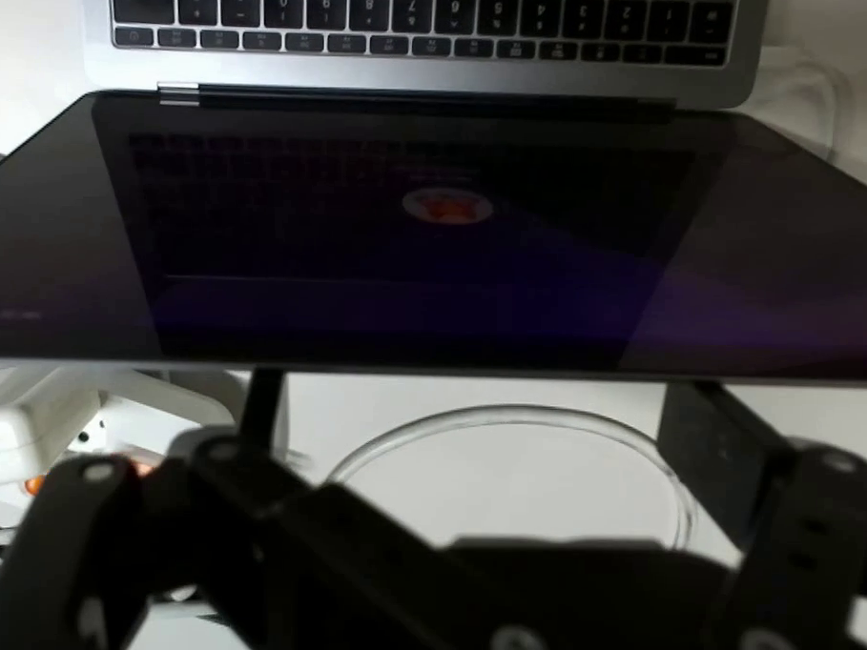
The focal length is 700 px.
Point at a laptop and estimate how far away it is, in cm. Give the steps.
Pixel: (605, 31)
Opposite edges: (85, 36), (761, 36)
Size in the image = 761 - 85 = 676 px
Actual size: about 30.1 cm
Distance from the camera = focal length * actual size / size in the image = 700 * 30.1 / 676 = 31.2 cm
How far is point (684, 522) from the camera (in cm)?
38.6
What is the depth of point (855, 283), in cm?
17.2
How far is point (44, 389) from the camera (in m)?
0.261
